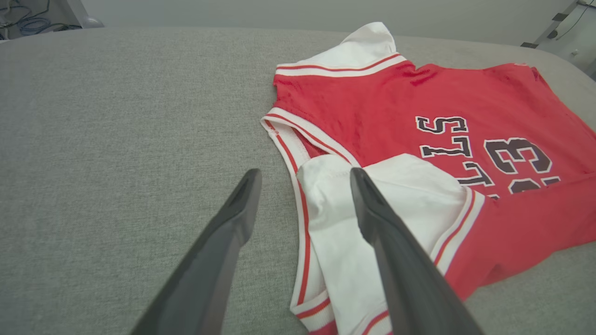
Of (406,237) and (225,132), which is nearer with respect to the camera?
(406,237)

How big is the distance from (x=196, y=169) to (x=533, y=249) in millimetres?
278

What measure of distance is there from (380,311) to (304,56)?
27.0 centimetres

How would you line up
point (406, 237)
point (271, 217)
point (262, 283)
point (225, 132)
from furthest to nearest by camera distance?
point (225, 132) > point (271, 217) > point (262, 283) > point (406, 237)

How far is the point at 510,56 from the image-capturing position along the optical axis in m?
0.39

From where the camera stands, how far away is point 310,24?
542mm

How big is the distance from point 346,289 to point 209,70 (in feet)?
0.79

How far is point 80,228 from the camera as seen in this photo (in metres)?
0.15

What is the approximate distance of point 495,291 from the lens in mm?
164

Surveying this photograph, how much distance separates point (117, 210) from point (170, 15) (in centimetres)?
51.7

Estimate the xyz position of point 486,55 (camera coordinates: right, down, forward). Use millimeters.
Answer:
(324, -180, 374)

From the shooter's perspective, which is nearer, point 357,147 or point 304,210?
point 304,210

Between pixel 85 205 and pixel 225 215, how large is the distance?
14.6 centimetres

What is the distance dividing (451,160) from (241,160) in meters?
0.20

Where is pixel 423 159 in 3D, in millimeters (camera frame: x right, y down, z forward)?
(117, 0, 207)

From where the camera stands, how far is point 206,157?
18.5cm

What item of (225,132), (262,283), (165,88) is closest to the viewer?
(262,283)

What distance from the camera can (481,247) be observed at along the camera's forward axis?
15.9 cm

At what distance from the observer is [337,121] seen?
21.8 cm

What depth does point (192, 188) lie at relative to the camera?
6.71 inches

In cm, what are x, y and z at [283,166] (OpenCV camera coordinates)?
(-1.1, 0.5, 19.0)

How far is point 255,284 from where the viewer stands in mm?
145

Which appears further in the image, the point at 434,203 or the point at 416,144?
the point at 416,144
